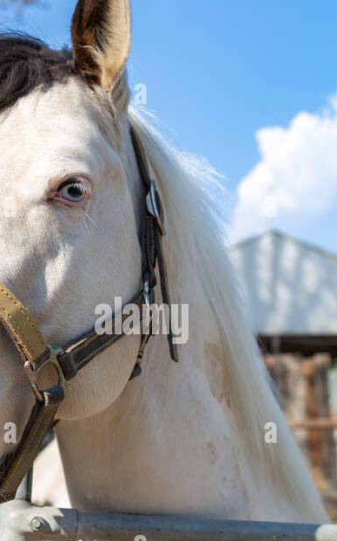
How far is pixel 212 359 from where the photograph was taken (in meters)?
1.82

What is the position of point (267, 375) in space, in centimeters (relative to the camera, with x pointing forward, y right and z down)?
(214, 29, 31)

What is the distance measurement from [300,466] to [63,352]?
1079mm

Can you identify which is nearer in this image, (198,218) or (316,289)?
(198,218)

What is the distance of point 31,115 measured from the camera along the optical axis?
151cm

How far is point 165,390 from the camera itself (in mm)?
1665

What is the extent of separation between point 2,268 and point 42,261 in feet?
0.31

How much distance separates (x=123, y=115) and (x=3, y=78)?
0.30m

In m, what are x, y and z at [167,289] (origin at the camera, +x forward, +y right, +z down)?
(1.70, 0.00, 0.05)

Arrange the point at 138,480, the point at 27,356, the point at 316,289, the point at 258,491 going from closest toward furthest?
1. the point at 27,356
2. the point at 138,480
3. the point at 258,491
4. the point at 316,289

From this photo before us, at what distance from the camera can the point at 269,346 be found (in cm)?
1790

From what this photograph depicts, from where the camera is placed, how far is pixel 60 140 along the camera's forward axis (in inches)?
58.1

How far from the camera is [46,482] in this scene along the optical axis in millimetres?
3077

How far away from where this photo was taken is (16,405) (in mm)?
1349

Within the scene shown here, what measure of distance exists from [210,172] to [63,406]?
1057mm

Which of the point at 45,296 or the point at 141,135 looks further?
the point at 141,135

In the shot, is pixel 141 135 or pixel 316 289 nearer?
pixel 141 135

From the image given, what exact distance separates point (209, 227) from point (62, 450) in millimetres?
766

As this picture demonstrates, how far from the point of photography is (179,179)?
193cm

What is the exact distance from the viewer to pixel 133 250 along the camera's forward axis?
5.35ft

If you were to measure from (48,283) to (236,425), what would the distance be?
0.73 metres

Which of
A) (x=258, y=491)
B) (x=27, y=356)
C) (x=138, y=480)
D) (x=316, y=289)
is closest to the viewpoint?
(x=27, y=356)

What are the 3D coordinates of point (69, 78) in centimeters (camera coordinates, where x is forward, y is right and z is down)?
(164, -22, -42)
